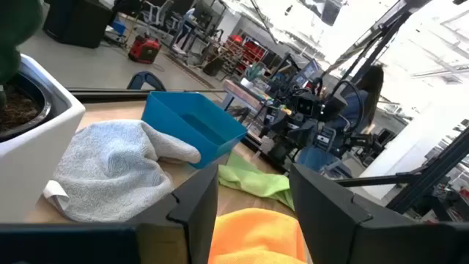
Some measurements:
Is the lime green towel seen at 239,176 or the orange towel seen at 258,235 located farther from the gripper's fingertips?
The lime green towel
gripper close to the grey towel seen at 110,175: should it move right or left to line up?
Left
Would getting the grey towel seen at 110,175 to the lime green towel seen at 239,176 involve moving it closer to the camera or farther from the camera?
Farther
To get the orange towel seen at 258,235 to the grey towel seen at 110,175, which way does it have to go in the frame: down or up?
Up
